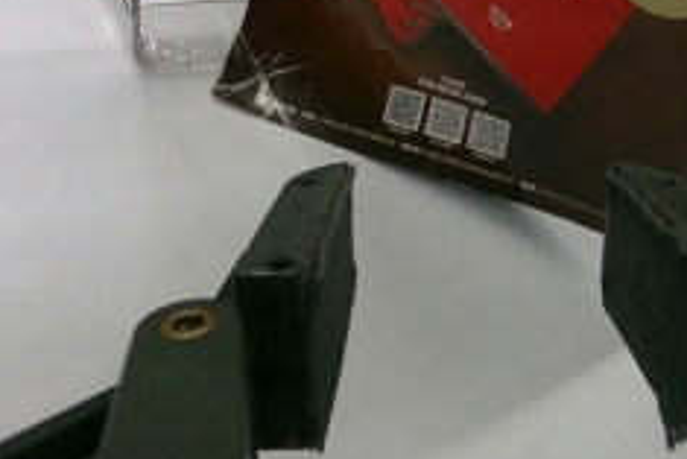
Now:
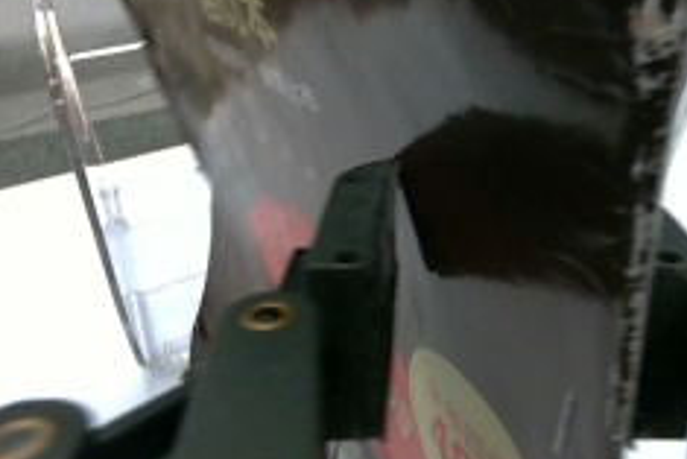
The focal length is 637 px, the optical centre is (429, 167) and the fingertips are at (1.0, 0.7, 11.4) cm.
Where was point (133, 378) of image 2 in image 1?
[121, 73]
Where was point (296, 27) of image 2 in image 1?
out of view
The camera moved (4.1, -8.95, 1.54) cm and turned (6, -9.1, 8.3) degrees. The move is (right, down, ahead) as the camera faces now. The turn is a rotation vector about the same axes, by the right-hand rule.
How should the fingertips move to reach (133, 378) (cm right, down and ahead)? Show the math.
Same point in image 1: (121, 73)
Lens distortion: small
With the camera's turn undone = (121, 73) rotated by (-6, 9.1, -8.3) degrees = (234, 179)
Shift in y = 179 - 378 = -199 px
Pixels from centre = 179 - 167 = 12 px
Depth = (focal length × move down - pixels from centre × move ahead) / shift = (637 × (-8.95) - 12 × 1.54) / (-199) = (-5701.15 - 18.48) / (-199) = -5719.63 / (-199) = 28.7 cm
Right of the camera ≈ -13.5 cm
Down from the camera ≈ 9.6 cm
Offset = (right, down, depth) - fingertips = (-13.5, 9.6, 28.7) - (1.0, 0.7, 11.4) = (-14.5, 8.9, 17.3) cm
Is that point where the fingertips would close? no
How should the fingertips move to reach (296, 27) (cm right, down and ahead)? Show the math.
Same point in image 1: out of view, so can't triangulate
Depth by eye ≈ 13.4 cm
Right of the camera = (x - centre x) × depth / focal length = (296 - 429) × 13.4 / 637 = -2.8 cm
Down from the camera = (y - centre y) × depth / focal length = (27 - 167) × 13.4 / 637 = -2.9 cm
Offset = (right, down, depth) - fingertips = (-2.8, -2.9, 13.4) - (1.0, 0.7, 11.4) = (-3.8, -3.6, 2.0) cm
Is that point where the fingertips would close? no
